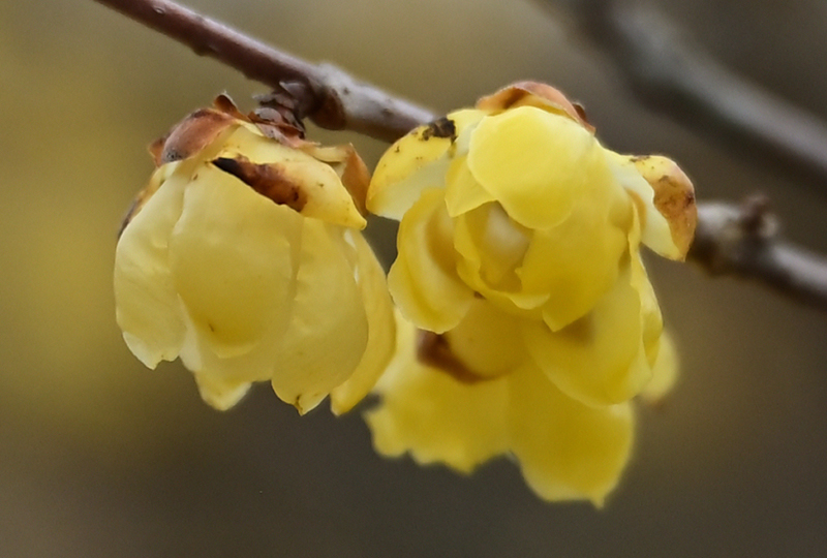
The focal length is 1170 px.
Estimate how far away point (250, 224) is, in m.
0.082
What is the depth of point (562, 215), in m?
0.079
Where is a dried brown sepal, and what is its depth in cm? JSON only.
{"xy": [534, 99], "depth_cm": 8.7}
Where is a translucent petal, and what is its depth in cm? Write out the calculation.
Pixel: (149, 279)
Edges: (145, 364), (161, 167)
Apparent size = √((161 − 145)² + (364 − 167)²) = 198 px
Physical size ≈ 1.4 cm
Depth = focal length × physical size / apparent size = 1170 × 1.4 / 198 = 8.3 cm
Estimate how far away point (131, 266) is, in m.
0.083
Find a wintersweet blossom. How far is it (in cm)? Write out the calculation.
Pixel: (528, 272)
Edges: (522, 83), (544, 495)
Apparent size = √((544 − 522)² + (495 − 83)²) = 413 px
Physical size ≈ 3.0 cm
Depth = focal length × physical size / apparent size = 1170 × 3.0 / 413 = 8.5 cm
